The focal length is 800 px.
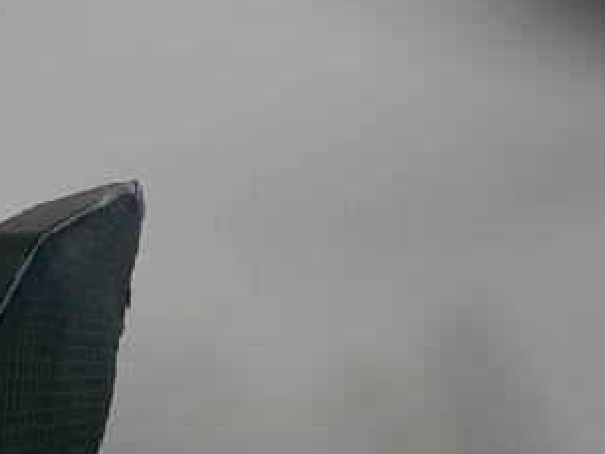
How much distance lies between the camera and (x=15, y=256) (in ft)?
0.241

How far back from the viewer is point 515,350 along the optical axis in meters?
0.144

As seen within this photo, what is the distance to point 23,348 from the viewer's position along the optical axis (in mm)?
71

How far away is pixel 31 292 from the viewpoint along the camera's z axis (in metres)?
0.072

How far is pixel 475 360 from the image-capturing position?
0.472 ft

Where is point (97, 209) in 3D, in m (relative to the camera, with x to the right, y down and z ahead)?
(-0.022, -0.002, 0.088)

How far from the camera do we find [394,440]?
134mm

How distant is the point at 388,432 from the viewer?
0.135 meters

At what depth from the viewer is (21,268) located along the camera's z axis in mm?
72

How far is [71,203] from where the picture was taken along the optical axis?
0.089m
